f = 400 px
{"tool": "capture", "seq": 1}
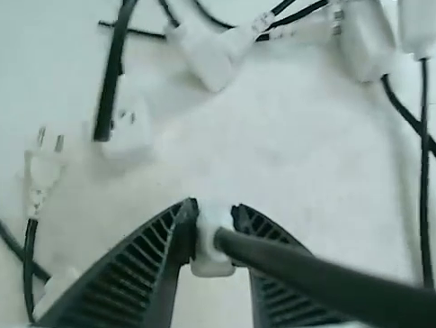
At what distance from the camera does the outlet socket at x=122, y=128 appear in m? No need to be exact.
Approximately 0.24 metres.

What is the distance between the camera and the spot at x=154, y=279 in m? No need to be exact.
Approximately 0.10 metres.

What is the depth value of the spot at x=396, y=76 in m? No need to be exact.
Approximately 0.25 metres.

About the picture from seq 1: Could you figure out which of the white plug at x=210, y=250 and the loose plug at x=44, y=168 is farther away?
The loose plug.

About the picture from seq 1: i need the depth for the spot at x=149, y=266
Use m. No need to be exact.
Approximately 0.10 metres.

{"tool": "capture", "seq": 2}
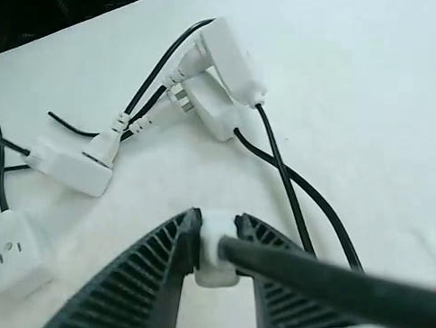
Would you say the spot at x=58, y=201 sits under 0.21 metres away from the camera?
No.

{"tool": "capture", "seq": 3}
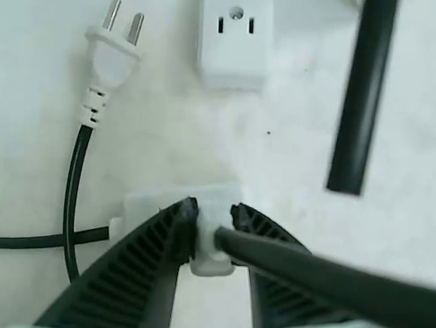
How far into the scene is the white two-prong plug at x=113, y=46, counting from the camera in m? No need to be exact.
Approximately 0.17 metres.

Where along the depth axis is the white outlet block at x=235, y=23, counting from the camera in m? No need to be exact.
Approximately 0.16 metres.

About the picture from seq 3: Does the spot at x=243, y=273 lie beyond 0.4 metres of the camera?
No.

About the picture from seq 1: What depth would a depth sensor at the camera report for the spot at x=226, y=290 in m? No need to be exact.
Approximately 0.21 metres.

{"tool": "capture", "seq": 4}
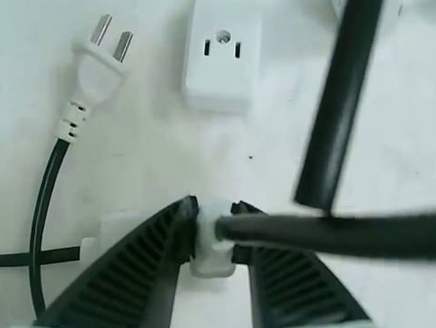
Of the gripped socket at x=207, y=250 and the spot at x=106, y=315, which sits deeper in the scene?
The gripped socket at x=207, y=250.

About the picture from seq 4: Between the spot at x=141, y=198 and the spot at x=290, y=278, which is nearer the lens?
The spot at x=290, y=278.

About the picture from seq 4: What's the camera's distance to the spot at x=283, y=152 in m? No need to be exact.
Approximately 0.16 metres.

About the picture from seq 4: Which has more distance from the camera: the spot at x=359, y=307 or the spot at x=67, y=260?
The spot at x=67, y=260.

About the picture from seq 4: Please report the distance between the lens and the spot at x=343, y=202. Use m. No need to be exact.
Approximately 0.15 metres.

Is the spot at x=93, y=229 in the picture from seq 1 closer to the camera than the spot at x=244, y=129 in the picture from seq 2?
Yes.

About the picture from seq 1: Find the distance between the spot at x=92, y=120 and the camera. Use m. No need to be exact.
Approximately 0.27 metres.

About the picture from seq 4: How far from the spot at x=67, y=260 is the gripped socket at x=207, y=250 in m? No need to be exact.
Approximately 0.06 metres.

